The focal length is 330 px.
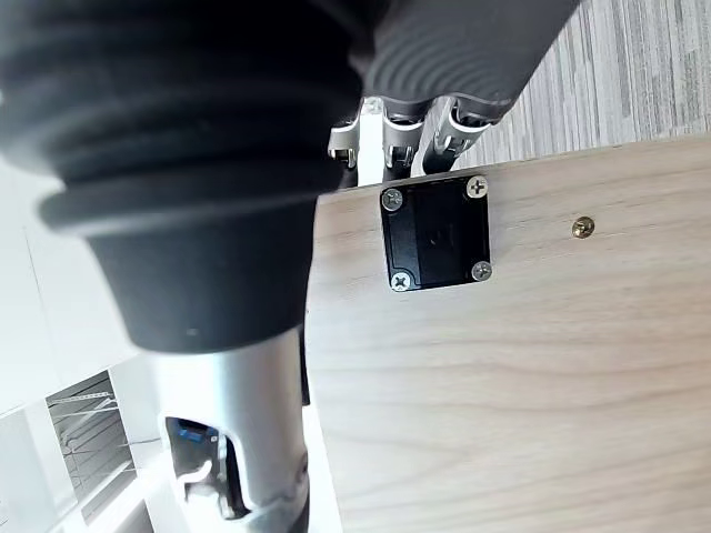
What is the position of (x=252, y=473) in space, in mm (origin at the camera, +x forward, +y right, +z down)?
(97, -27, 56)

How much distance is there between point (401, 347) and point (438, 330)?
0.068 ft

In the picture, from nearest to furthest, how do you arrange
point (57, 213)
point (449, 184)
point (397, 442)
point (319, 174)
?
point (57, 213), point (319, 174), point (449, 184), point (397, 442)

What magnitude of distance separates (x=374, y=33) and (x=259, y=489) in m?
0.128

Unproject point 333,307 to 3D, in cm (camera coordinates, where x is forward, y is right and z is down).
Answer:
(16.6, -0.6, 1.4)

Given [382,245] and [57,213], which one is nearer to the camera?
[57,213]

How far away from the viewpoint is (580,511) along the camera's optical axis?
0.739 ft

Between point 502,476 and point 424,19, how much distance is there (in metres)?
0.226

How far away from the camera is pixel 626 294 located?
0.170m

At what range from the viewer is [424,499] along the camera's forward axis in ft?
0.677

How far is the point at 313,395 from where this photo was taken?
17.6cm

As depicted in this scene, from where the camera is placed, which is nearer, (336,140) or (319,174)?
(319,174)

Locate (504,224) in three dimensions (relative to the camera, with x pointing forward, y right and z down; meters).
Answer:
(0.158, 0.075, -0.026)

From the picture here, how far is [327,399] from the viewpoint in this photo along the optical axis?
0.177 metres

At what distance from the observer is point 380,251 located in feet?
0.528

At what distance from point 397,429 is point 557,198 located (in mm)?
144

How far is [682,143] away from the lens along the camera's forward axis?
15.5 centimetres

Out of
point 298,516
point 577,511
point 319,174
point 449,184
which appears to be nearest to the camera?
point 319,174

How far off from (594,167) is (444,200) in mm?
74

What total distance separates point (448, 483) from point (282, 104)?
0.707 feet

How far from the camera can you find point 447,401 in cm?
18.4

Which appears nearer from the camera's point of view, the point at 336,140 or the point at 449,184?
the point at 336,140

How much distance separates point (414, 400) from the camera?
0.183 meters
